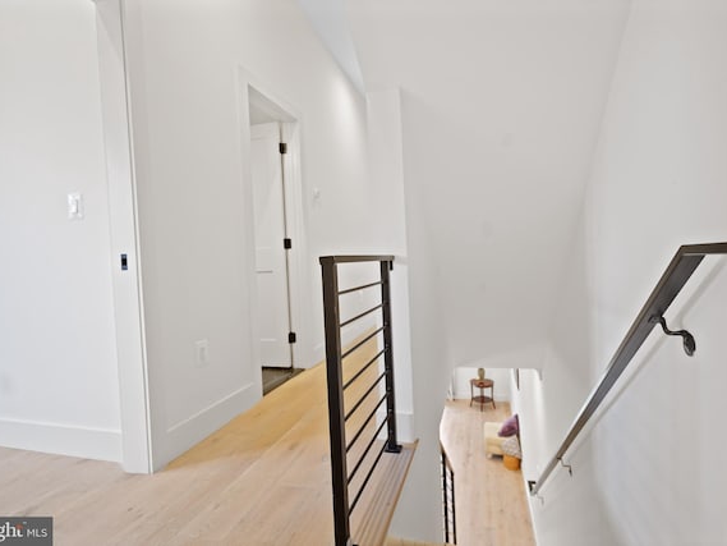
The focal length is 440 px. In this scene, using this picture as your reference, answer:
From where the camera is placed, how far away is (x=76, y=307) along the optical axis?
2.00 meters

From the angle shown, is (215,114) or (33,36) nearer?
(33,36)

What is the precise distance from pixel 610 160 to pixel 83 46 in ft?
7.92

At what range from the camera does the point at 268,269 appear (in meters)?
3.52

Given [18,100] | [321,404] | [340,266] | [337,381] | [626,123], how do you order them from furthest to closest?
1. [340,266]
2. [321,404]
3. [18,100]
4. [626,123]
5. [337,381]

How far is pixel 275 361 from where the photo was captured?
3.52 m

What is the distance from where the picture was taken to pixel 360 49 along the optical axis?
2052mm

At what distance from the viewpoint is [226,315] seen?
2.48 metres

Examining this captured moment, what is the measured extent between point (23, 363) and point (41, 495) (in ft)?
2.25

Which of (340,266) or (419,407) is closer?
(419,407)

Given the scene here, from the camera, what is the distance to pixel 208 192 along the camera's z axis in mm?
2385

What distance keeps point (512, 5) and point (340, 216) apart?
8.99 feet

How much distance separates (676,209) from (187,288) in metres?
2.04

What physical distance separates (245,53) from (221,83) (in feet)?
1.35

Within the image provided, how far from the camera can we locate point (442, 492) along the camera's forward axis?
3469mm

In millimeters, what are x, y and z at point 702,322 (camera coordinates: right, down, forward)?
(923, 136, 1168)

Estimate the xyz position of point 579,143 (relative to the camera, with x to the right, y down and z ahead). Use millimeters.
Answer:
(1124, -671, 2243)

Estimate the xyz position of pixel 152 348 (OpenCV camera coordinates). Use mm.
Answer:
(-915, 328, 1915)

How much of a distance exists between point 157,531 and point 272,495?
0.40 metres

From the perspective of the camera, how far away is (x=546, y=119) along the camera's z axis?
7.19ft

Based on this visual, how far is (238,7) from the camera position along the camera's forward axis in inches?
107

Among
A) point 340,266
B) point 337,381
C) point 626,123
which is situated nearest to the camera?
point 337,381

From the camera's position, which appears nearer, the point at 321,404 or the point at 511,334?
the point at 321,404
